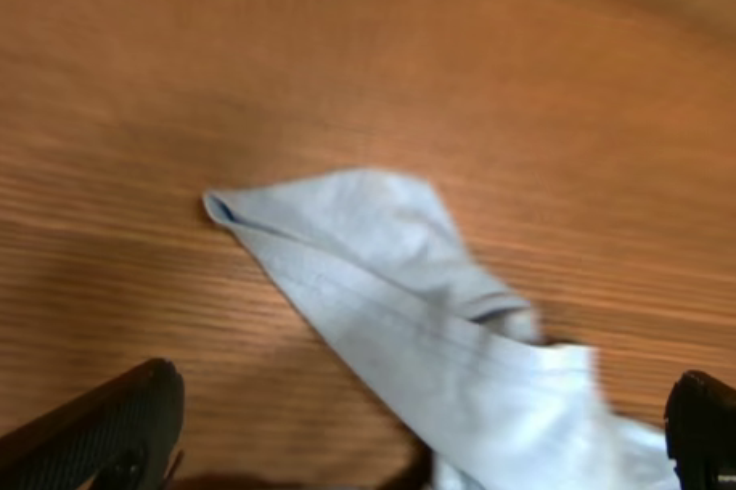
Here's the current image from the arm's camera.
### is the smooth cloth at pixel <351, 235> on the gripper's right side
No.

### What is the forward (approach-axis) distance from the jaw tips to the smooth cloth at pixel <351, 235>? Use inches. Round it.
Counting only the direction the gripper points, the smooth cloth at pixel <351, 235> is ahead of the jaw tips by 4in.

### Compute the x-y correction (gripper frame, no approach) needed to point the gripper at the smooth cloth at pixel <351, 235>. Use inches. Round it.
To line the gripper up with the smooth cloth at pixel <351, 235> in its own frame, it should move 1in to the left and 1in down.

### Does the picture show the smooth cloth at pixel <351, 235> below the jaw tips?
No.

